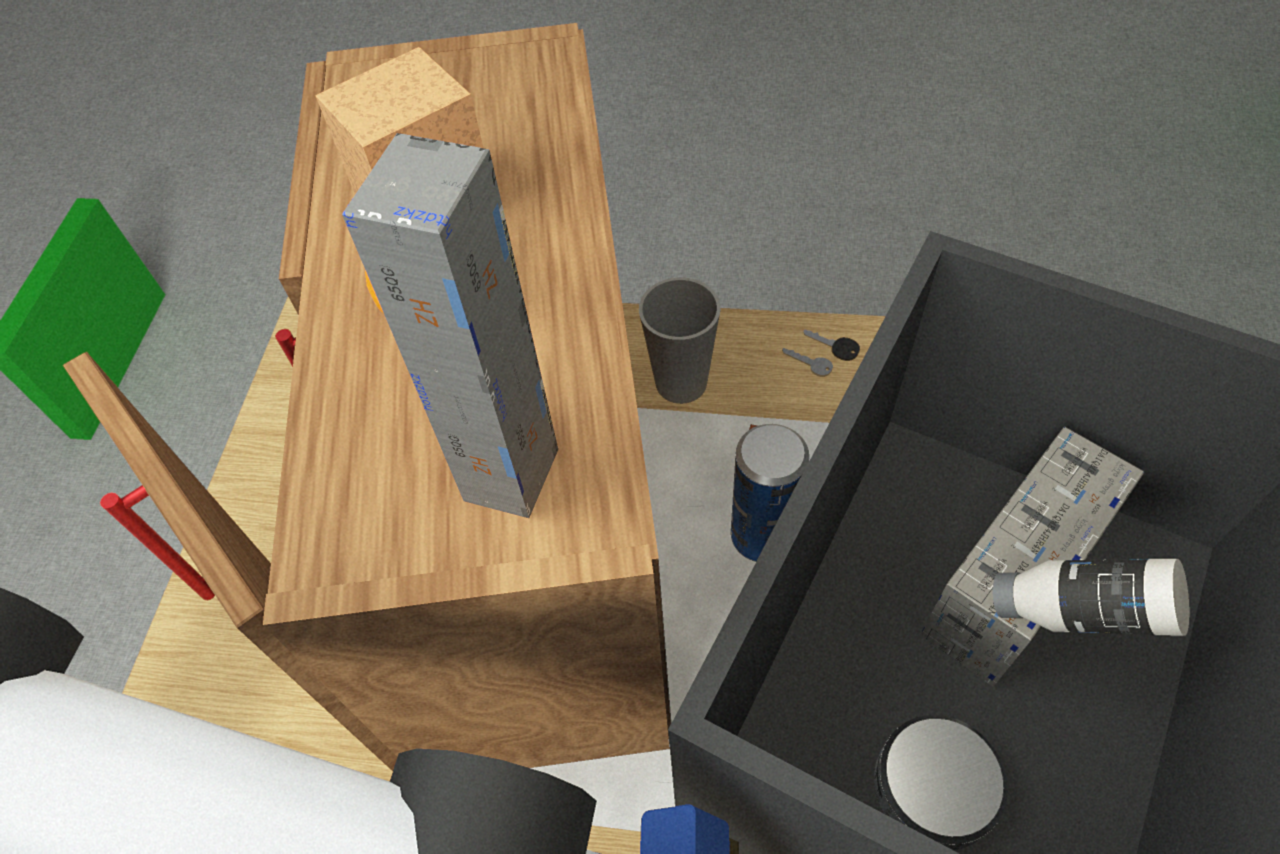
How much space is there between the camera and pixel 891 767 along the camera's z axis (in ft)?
2.11

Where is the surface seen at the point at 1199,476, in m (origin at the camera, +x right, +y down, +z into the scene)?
(0.420, 0.037, 0.704)

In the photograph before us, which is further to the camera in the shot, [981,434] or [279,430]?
[279,430]

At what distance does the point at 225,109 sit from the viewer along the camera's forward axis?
2200 mm

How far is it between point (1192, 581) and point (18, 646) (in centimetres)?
77.7

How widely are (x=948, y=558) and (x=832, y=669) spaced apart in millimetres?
138

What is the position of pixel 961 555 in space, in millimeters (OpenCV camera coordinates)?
(262, 105, 765)

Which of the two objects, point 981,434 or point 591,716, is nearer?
point 591,716

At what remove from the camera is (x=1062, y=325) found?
2.161ft

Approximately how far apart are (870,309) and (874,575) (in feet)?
3.58

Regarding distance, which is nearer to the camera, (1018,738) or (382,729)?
(382,729)

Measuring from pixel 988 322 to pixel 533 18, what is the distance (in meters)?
1.97

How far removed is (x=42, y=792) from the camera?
305 mm

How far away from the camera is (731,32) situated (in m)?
2.27

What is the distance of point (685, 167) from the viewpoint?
2.01 meters

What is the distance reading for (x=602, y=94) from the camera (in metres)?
2.16

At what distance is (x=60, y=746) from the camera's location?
1.023ft
